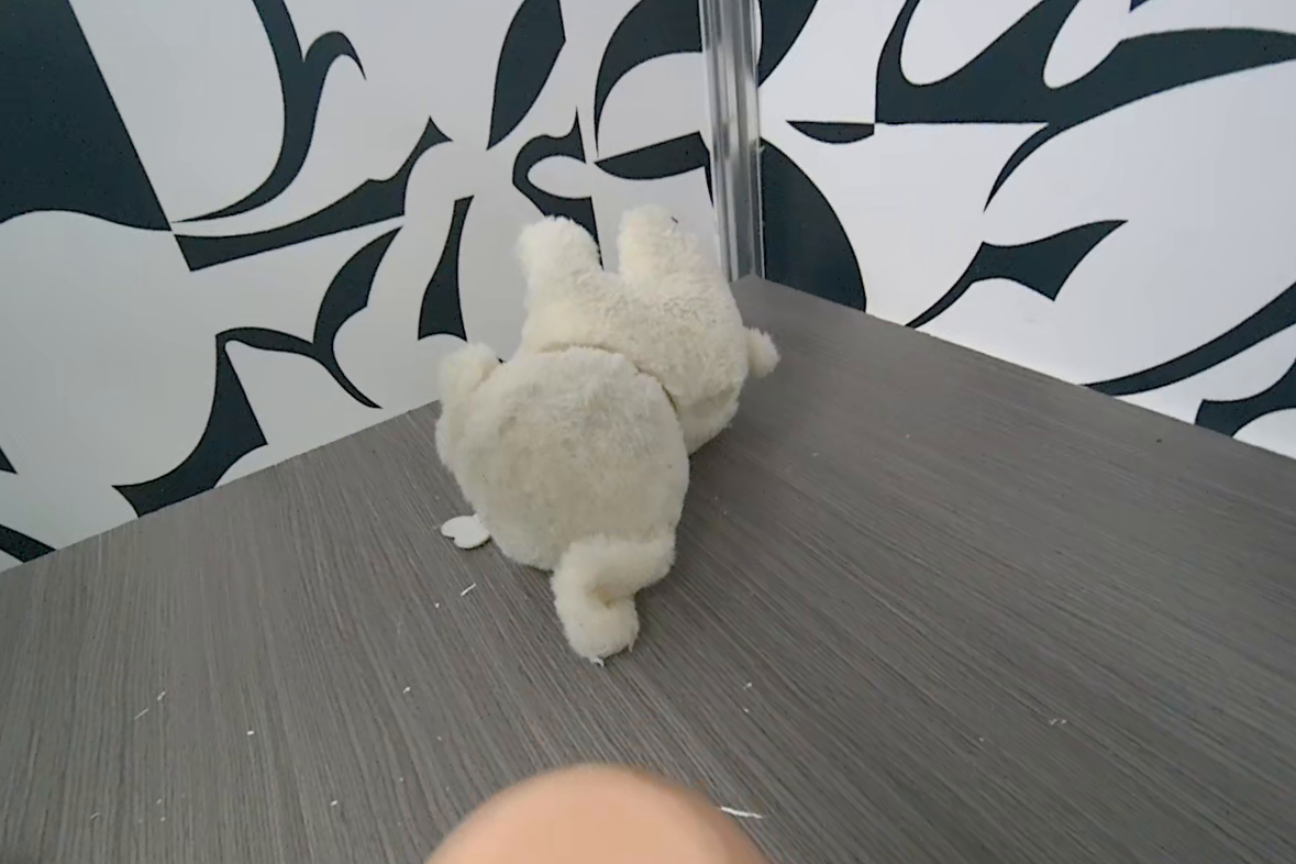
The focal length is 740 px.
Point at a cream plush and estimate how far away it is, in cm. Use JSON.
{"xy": [568, 434], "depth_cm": 32.2}
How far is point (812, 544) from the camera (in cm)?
37.3
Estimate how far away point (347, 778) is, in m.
0.307
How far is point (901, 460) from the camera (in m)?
0.420
